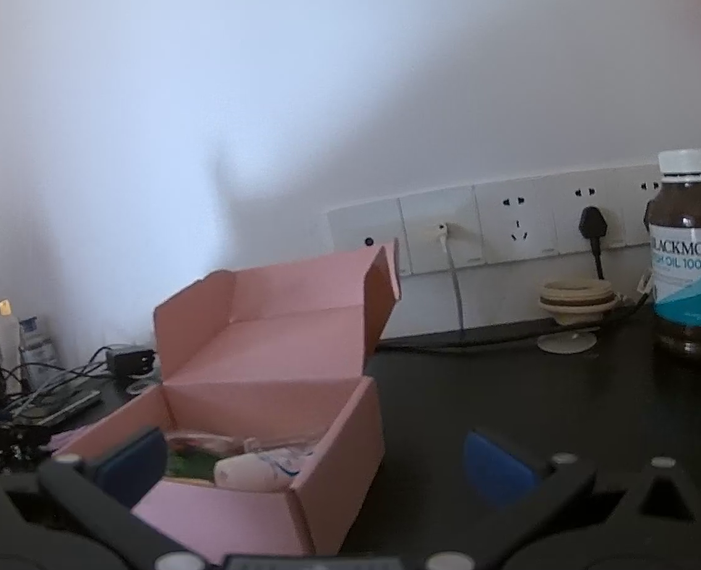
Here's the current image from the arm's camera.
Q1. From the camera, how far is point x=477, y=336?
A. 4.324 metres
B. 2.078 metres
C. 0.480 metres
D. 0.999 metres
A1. C

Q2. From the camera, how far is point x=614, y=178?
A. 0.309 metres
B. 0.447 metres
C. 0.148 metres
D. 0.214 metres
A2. B

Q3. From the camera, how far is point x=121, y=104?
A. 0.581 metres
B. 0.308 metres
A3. A

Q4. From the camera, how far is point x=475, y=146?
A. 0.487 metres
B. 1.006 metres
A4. A

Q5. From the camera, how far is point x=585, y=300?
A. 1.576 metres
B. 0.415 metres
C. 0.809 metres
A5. B

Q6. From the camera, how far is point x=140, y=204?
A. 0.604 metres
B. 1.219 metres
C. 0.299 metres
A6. A

